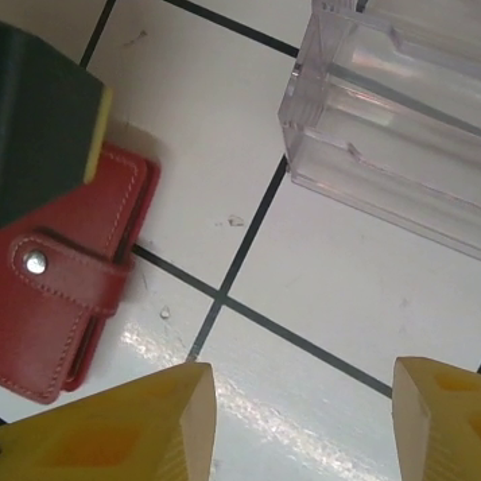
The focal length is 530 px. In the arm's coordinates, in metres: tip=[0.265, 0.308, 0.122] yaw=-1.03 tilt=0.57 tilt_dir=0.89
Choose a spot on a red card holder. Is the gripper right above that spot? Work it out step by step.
Red card holder: pixel (23, 297)
Spot straight below the gripper: (364, 302)
Error right in the picture ≈ -0.132 m
Error up in the picture ≈ 0.003 m
Picture right, in the arm's axes = (cos(yaw), sin(yaw)) = (cos(-1.03), sin(-1.03)) = (0.515, -0.857)
Picture up, in the arm's axes = (-sin(yaw), cos(yaw)) = (0.857, 0.515)
Move = error right * picture right + error up * picture up = -0.132 * (0.515, -0.857) + 0.003 * (0.857, 0.515) = (-0.065, 0.115) m
Target = tip + move = (0.265, 0.308) + (-0.065, 0.115) = (0.200, 0.423) m
Distance to move = sqrt((-0.065)^2 + 0.115^2) = 0.132 m
Lined up (within 0.02 m)? 0.132 >= 0.02, so no
